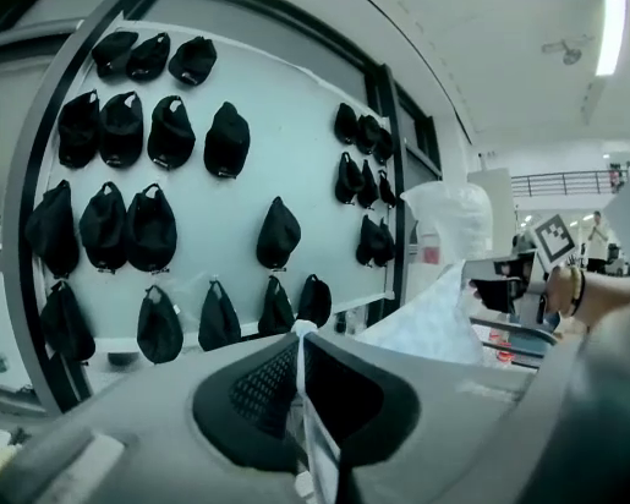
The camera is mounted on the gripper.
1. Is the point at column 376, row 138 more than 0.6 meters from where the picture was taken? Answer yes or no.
yes
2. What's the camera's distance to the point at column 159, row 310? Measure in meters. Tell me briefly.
I'd say 0.427 meters.
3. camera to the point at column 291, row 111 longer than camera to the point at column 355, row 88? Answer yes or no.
no
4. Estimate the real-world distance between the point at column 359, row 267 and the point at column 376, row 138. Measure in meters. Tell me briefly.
Estimated: 0.756 meters.
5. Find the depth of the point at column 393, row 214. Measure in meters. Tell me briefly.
Roughly 1.141 meters.
